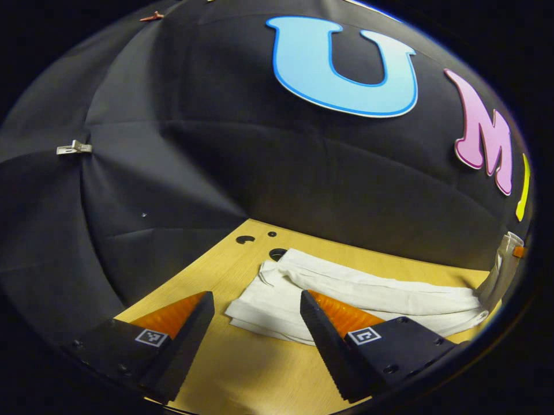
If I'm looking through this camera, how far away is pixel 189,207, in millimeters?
475 millimeters.
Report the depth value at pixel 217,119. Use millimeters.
356 millimeters.
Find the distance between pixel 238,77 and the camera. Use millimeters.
287 millimeters.
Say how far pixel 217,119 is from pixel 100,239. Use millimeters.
501 millimeters.
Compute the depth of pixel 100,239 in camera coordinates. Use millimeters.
340 millimeters.
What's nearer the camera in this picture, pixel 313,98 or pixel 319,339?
Pixel 319,339.
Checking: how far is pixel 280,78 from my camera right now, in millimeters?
266 millimeters.
